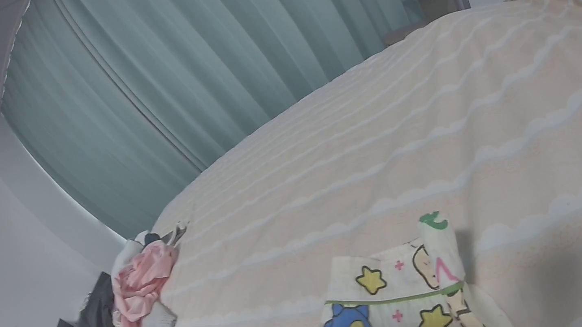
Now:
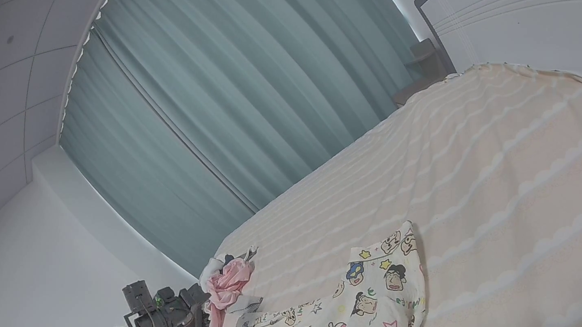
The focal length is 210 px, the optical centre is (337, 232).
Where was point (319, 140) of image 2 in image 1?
[284, 82]
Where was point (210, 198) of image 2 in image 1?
[150, 156]
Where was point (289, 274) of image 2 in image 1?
[214, 282]
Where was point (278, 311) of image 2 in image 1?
out of view
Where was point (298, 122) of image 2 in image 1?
[259, 57]
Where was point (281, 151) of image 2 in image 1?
[236, 94]
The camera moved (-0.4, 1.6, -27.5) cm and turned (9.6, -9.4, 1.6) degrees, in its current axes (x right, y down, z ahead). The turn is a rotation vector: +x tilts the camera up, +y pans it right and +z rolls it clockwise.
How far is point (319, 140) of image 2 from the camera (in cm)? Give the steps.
Same point in image 1: (284, 82)
Lens distortion: too large to triangulate
Estimated depth ≈ 139.8 cm
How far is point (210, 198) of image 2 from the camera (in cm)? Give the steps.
Same point in image 1: (150, 156)
Lens distortion: too large to triangulate
Estimated depth ≈ 168.7 cm
